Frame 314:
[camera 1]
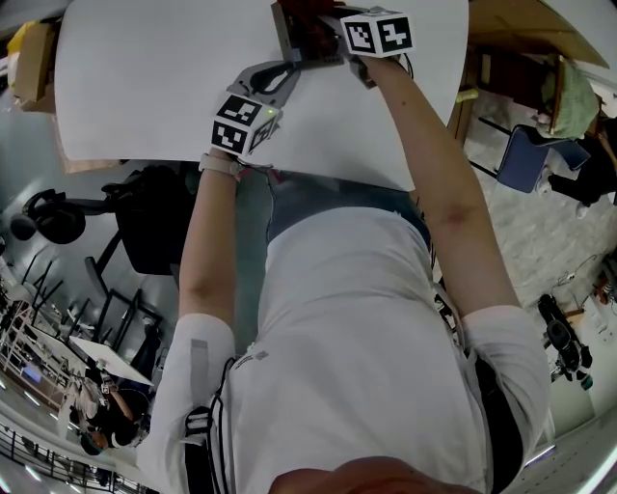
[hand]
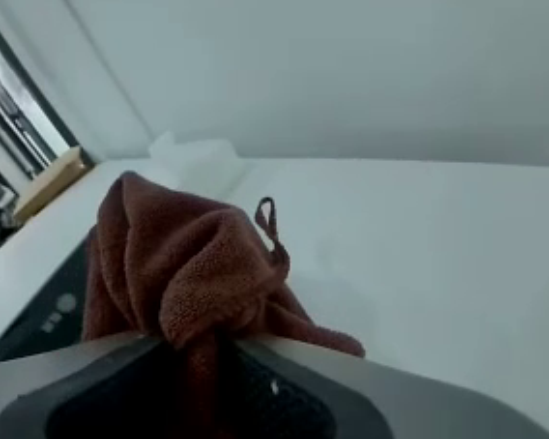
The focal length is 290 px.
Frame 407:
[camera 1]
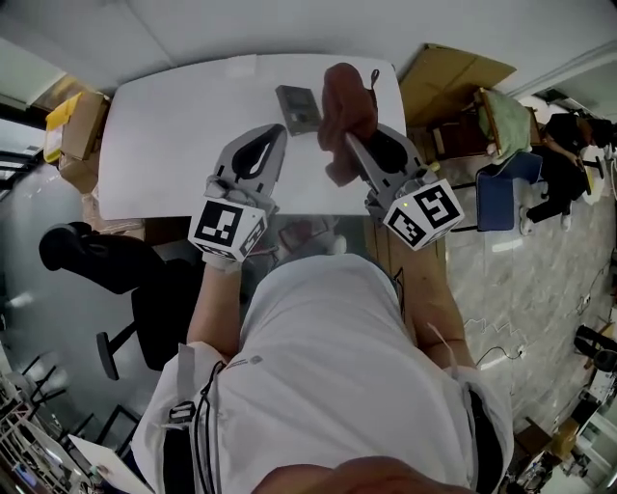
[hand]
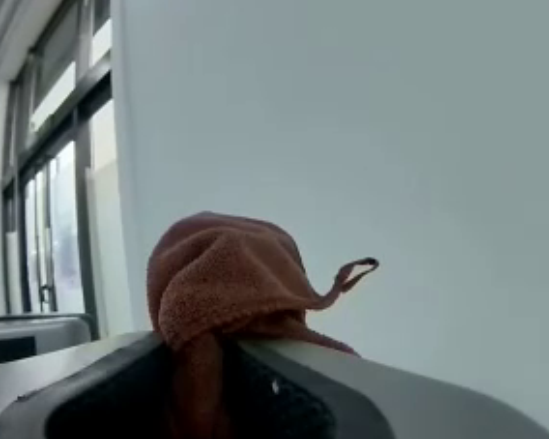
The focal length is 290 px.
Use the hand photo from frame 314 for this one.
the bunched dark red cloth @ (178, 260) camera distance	4.1in
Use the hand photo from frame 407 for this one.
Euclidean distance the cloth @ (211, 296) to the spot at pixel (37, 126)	127.9in
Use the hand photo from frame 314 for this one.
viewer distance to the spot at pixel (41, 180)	28.8in
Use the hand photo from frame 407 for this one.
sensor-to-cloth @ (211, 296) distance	3.8in
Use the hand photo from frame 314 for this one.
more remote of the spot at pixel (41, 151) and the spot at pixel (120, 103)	the spot at pixel (41, 151)
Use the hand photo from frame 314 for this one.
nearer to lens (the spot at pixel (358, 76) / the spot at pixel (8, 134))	the spot at pixel (358, 76)
